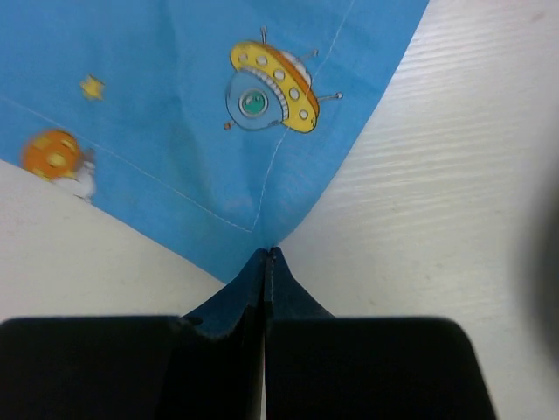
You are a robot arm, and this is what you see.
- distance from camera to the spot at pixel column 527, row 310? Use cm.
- It's 17.5 centimetres away.
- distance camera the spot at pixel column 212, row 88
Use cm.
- 16.8 centimetres or so.
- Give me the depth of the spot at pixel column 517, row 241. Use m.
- 0.170 metres from the camera.
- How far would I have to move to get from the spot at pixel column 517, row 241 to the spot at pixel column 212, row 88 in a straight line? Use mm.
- They're about 169 millimetres apart.
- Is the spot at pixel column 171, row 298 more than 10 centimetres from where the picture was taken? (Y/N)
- Y.
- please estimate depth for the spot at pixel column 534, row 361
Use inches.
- Approximately 7.1 inches.
